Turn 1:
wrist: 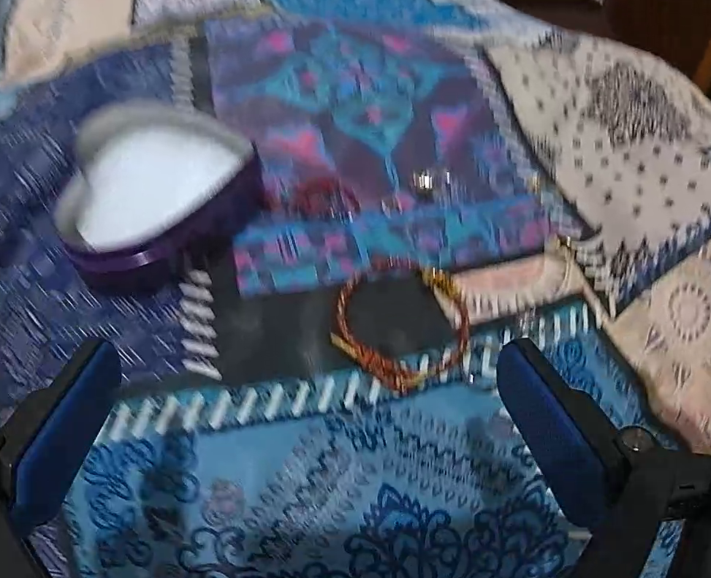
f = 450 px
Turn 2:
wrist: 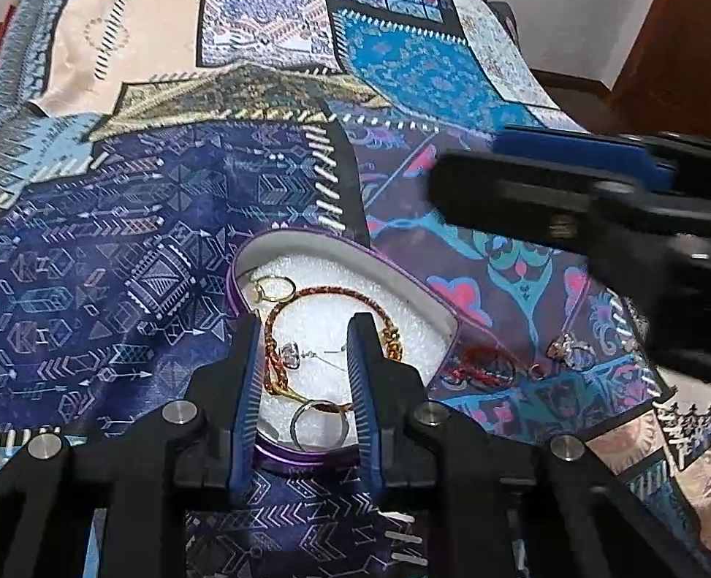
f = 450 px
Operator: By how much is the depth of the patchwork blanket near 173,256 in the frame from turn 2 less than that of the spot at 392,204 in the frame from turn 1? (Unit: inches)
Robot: 1.7 in
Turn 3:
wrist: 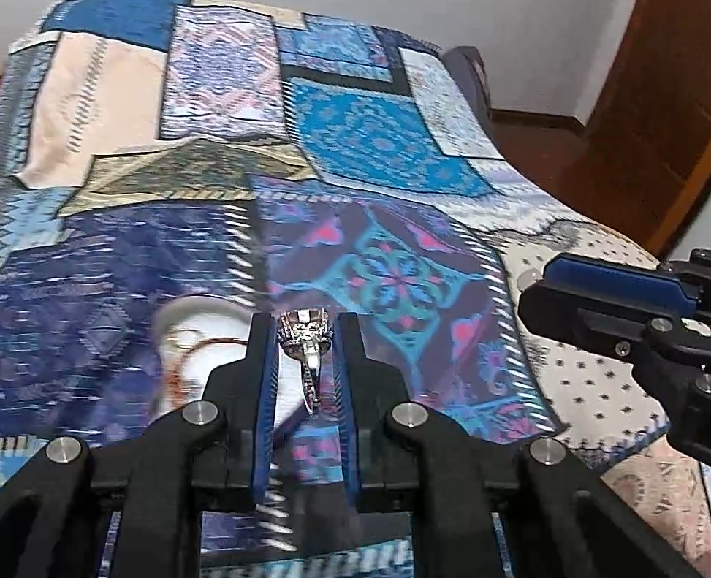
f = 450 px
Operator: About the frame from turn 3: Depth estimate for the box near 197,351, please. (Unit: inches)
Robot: 9.6 in
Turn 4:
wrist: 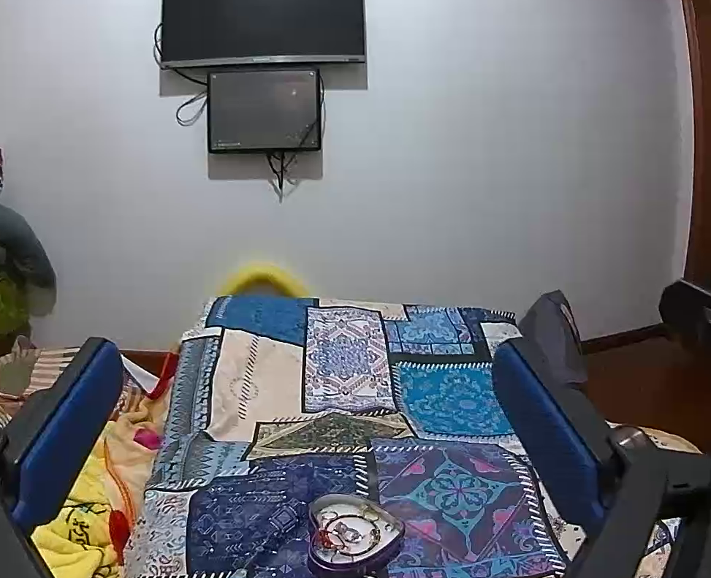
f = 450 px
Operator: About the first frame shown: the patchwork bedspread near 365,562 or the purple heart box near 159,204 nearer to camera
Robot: The patchwork bedspread
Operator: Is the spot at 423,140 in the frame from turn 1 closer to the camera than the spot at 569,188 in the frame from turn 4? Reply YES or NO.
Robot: YES
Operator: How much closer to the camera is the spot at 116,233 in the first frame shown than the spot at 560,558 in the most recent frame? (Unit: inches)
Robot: 8.6 in
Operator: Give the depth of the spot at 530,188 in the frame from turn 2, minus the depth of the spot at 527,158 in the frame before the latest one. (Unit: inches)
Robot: -68.9 in
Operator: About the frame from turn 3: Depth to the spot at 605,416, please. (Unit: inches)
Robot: 11.4 in
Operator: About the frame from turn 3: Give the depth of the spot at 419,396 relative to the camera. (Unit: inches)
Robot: 11.7 in
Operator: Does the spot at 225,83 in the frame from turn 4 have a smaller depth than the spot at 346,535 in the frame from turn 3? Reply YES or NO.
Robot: NO
